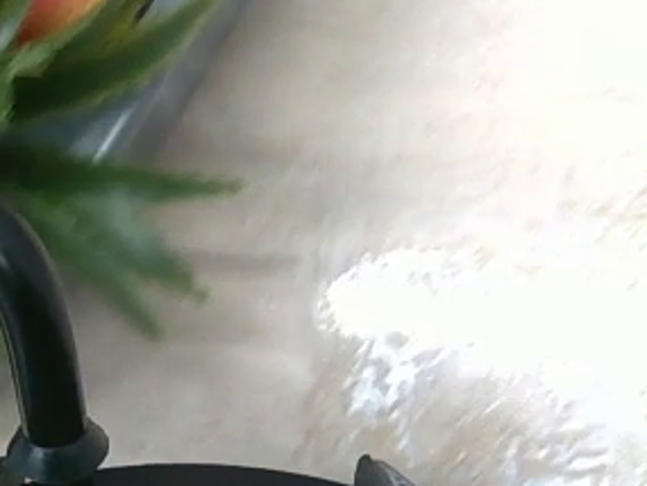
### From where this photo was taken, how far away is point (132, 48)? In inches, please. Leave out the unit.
6.5

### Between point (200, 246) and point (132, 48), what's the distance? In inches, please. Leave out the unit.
3.0

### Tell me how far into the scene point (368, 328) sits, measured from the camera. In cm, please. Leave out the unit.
22.5

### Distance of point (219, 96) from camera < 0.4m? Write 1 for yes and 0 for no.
1

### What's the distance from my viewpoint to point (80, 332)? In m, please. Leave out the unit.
0.233

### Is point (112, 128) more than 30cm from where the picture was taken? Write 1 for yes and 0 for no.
0

